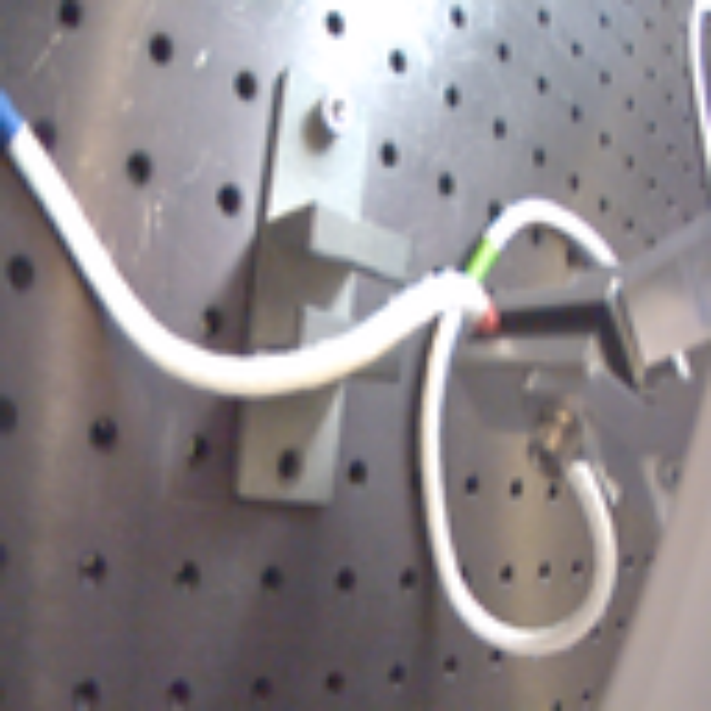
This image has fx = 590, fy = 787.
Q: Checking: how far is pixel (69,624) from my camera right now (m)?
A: 0.12
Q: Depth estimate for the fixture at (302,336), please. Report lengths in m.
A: 0.13
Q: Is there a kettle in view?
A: no
